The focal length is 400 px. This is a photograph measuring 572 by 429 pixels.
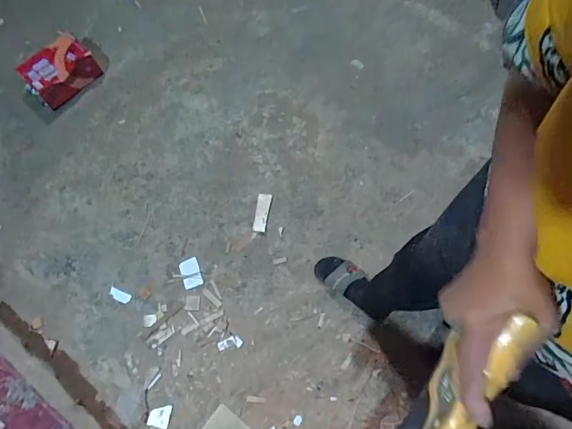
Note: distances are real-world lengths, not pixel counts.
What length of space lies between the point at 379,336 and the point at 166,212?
0.747 m

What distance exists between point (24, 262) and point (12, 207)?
0.616 ft

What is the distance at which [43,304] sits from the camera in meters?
1.168

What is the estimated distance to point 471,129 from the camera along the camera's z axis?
136.3cm

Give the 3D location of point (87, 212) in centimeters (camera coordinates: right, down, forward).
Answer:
(-64.3, -0.7, 125.0)

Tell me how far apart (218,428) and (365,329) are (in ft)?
2.573

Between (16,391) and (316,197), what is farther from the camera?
(316,197)

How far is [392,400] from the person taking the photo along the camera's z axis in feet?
3.608

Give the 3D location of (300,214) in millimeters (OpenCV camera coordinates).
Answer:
(43, 1, 1269)

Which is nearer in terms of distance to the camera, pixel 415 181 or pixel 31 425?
pixel 31 425

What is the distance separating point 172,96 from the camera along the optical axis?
4.543 feet

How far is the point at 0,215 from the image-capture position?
121.9 centimetres

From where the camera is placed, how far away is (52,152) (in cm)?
130.8

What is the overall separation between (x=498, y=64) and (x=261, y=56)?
0.851 m

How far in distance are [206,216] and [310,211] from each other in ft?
1.092

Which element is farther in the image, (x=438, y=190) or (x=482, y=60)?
(x=482, y=60)

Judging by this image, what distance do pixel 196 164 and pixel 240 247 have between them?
31.3cm

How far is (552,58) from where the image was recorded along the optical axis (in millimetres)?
327

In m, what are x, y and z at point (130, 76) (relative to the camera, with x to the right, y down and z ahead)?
(-0.582, -0.513, 1.450)

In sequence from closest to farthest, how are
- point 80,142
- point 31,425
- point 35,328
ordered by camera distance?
point 31,425 → point 35,328 → point 80,142

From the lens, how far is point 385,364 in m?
1.139

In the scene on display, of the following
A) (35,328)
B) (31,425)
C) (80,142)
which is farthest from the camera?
(80,142)

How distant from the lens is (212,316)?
3.831ft
